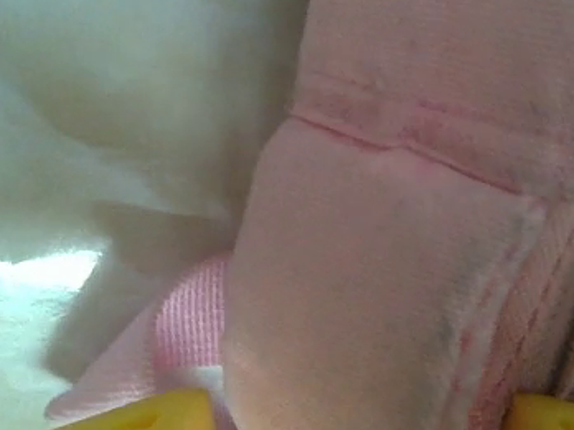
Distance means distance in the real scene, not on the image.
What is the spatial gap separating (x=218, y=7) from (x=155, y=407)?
0.058 metres

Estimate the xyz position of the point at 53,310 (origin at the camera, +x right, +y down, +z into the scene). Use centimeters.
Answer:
(-4.0, 1.6, 11.7)

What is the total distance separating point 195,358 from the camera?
11.6 centimetres

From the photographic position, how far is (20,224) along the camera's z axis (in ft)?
0.353

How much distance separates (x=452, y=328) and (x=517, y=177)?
0.020 meters

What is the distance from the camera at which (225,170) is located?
114mm

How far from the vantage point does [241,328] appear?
10.4cm

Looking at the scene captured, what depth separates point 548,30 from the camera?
0.235 ft

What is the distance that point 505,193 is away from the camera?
7.6 cm

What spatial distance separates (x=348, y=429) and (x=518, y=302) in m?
0.029

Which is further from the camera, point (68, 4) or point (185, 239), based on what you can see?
point (185, 239)

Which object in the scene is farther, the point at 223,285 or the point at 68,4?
the point at 223,285

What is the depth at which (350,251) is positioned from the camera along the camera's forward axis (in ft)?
0.289

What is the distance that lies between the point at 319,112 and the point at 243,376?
0.140 ft

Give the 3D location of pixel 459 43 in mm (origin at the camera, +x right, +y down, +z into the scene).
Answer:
(22, -21, 79)

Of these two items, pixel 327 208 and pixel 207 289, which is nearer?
pixel 327 208

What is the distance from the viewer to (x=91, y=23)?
0.095 meters
